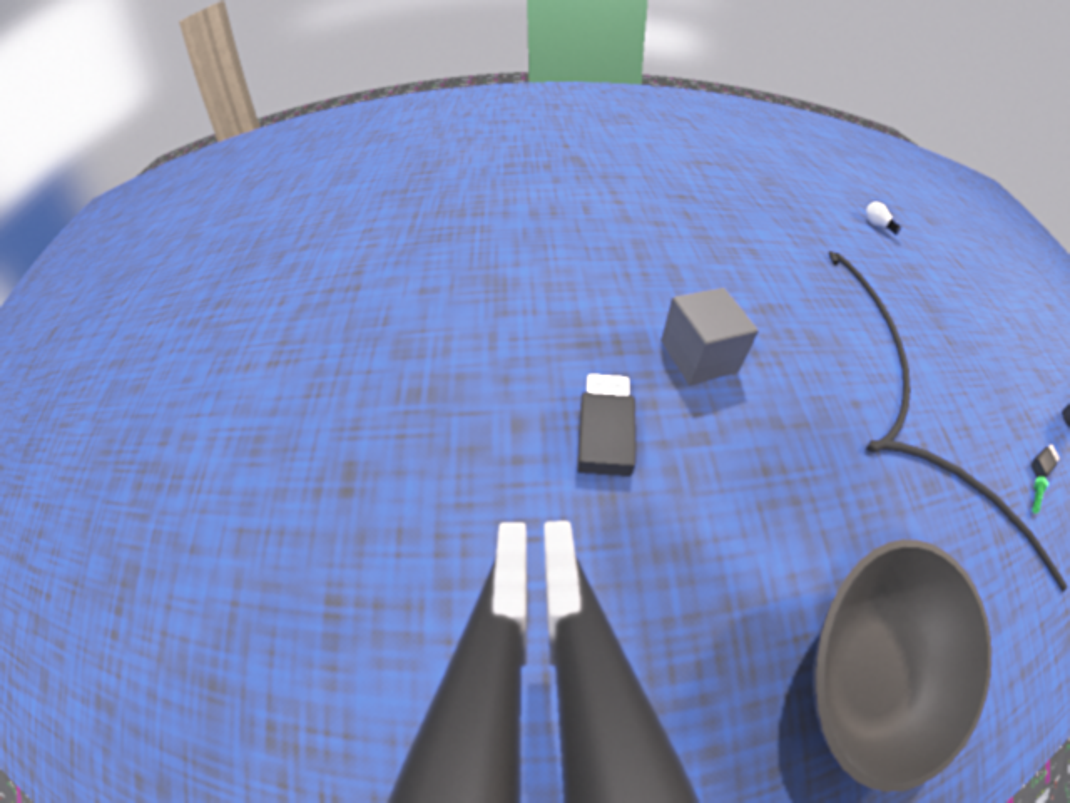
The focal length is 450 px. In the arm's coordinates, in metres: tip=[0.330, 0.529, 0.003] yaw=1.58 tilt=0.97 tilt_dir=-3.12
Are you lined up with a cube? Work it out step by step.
Cube: at (708, 335)
Spot straight below the gripper: (538, 589)
Gap right in the image ≈ 0.073 m
Gap up in the image ≈ 0.090 m
Image right, in the arm's axes = (cos(yaw), sin(yaw)) = (cos(1.58), sin(1.58)) = (-0.009, 1.000)
Image up, in the arm's axes = (-sin(yaw), cos(yaw)) = (-1.000, -0.009)
Move = gap right × image right + gap up × image up = 0.073 × (-0.009, 1.000) + 0.090 × (-1.000, -0.009) = (-0.091, 0.072) m
New position = tip + move = (0.330, 0.529) + (-0.091, 0.072) = (0.239, 0.601) m
Length of the move = √((-0.091)² + 0.072²) = 0.116 m
Lined up (within 0.02 m)? 0.116 ≥ 0.02, so no
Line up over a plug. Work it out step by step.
Plug: at (607, 429)
Spot straight below the gripper: (538, 589)
Gap right in the image ≈ 0.029 m
Gap up in the image ≈ 0.059 m
Image right, in the arm's axes = (cos(yaw), sin(yaw)) = (cos(1.58), sin(1.58)) = (-0.009, 1.000)
Image up, in the arm's axes = (-sin(yaw), cos(yaw)) = (-1.000, -0.009)
Move = gap right × image right + gap up × image up = 0.029 × (-0.009, 1.000) + 0.059 × (-1.000, -0.009) = (-0.059, 0.028) m
New position = tip + move = (0.330, 0.529) + (-0.059, 0.028) = (0.271, 0.557) m
Length of the move = √((-0.059)² + 0.028²) = 0.065 m
Already lined up (within 0.02 m)? 0.065 ≥ 0.02, so no
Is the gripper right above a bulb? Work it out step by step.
Bulb: at (881, 218)
Spot straight below the gripper: (538, 589)
Gap right in the image ≈ 0.305 m
Gap up in the image ≈ 0.255 m
Image right, in the arm's axes = (cos(yaw), sin(yaw)) = (cos(1.58), sin(1.58)) = (-0.009, 1.000)
Image up, in the arm's axes = (-sin(yaw), cos(yaw)) = (-1.000, -0.009)
Move = gap right × image right + gap up × image up = 0.305 × (-0.009, 1.000) + 0.255 × (-1.000, -0.009) = (-0.258, 0.303) m
New position = tip + move = (0.330, 0.529) + (-0.258, 0.303) = (0.072, 0.832) m
Length of the move = √((-0.258)² + 0.303²) = 0.398 m
Lined up (within 0.02 m)? 0.398 ≥ 0.02, so no
